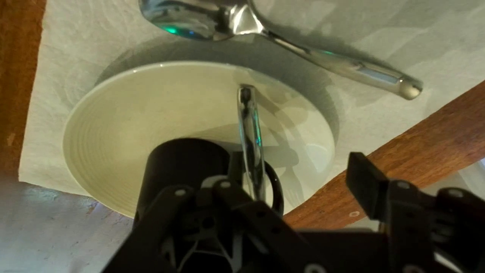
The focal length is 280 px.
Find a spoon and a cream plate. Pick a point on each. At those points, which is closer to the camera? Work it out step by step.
Spoon: at (209, 20), depth ≈ 14.8 cm
Cream plate: at (164, 101), depth ≈ 20.0 cm
Depths: 14.8 < 20.0
Closer: spoon
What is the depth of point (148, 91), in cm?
18.7
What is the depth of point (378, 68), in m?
0.196
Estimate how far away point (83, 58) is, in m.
0.183
